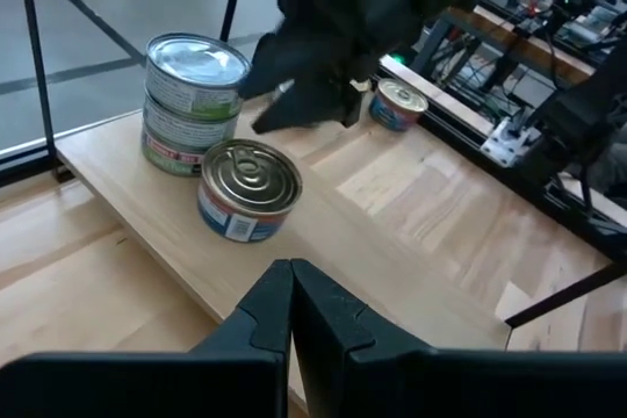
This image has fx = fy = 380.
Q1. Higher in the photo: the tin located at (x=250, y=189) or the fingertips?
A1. the tin located at (x=250, y=189)

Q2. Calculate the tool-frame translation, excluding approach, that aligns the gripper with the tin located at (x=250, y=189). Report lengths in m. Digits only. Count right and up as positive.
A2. (-0.02, -0.03)

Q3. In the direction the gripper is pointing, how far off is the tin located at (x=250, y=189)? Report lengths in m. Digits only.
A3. 0.19

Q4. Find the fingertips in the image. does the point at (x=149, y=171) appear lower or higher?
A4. higher

